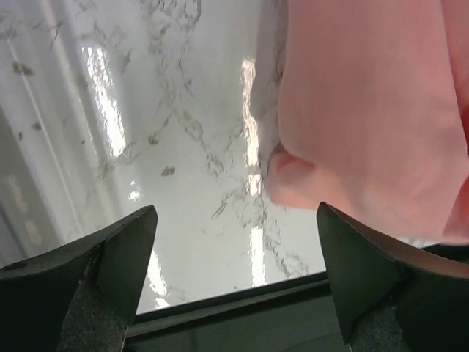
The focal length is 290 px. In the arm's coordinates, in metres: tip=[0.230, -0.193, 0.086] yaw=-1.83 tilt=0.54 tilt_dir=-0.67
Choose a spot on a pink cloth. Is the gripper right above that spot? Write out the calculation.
Pink cloth: pixel (374, 110)
Where the gripper would land: (213, 165)
Gap right in the image: about 0.080 m
Gap up in the image: about 0.049 m
Image right, in the arm's axes = (cos(yaw), sin(yaw)) = (cos(-1.83), sin(-1.83)) = (-0.256, -0.967)
Image up, in the arm's axes = (-sin(yaw), cos(yaw)) = (0.967, -0.256)
Move = gap right * image right + gap up * image up = 0.080 * (-0.256, -0.967) + 0.049 * (0.967, -0.256) = (0.027, -0.090) m
New position = tip + move = (0.230, -0.193) + (0.027, -0.090) = (0.257, -0.283) m
Distance to move = sqrt(0.027^2 + (-0.090)^2) = 0.094 m
Lined up (within 0.02 m)? 0.094 >= 0.02, so no
